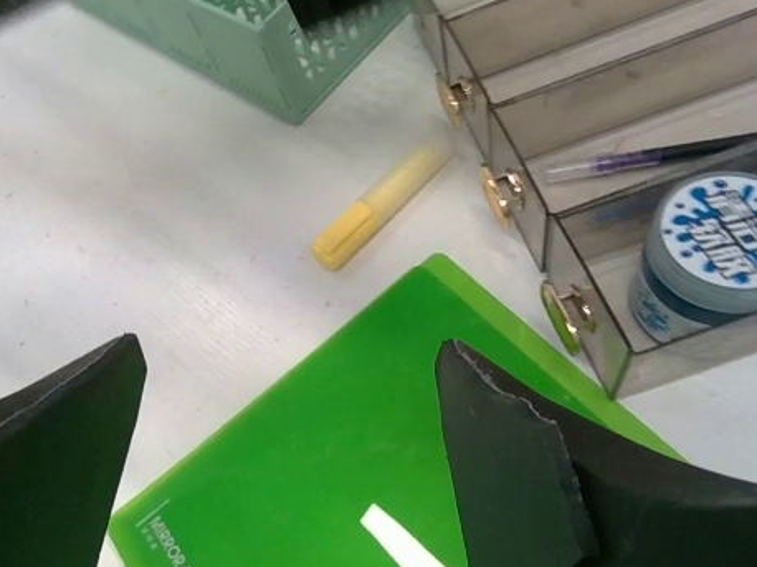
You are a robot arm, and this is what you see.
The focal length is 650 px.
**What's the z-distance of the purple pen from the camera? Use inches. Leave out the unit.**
15.2

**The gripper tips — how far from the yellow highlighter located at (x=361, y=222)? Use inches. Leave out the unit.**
10.3

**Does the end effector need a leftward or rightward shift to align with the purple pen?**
right

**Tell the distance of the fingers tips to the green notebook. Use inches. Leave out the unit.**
8.5

